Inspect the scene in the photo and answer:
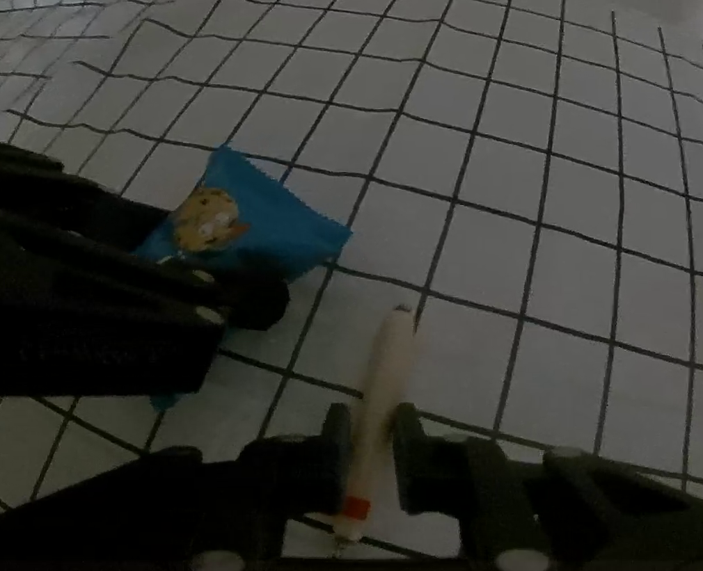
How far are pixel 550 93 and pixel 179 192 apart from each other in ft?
0.656

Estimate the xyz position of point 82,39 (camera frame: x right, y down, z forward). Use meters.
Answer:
(-0.199, -0.180, 0.312)

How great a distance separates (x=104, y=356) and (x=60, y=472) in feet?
0.395

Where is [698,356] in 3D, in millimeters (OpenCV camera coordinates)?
(141, 28, 175)

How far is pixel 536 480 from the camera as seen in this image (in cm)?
8.1

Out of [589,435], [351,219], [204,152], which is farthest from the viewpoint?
[204,152]

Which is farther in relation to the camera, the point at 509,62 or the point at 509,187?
the point at 509,62

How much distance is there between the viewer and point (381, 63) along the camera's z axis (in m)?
0.270

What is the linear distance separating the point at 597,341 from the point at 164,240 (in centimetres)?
16.3

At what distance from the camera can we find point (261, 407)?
0.576ft

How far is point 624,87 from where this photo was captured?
26.0 centimetres

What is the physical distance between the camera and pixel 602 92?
0.842ft

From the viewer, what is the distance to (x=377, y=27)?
0.290 meters

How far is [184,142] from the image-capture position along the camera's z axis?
0.246 metres

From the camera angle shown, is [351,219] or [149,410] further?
[351,219]

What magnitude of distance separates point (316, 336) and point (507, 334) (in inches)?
2.79

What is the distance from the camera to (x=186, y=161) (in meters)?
0.238

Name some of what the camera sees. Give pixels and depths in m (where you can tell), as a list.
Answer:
- cream snack stick [384,391]
- table [558,210]: 0.214 m
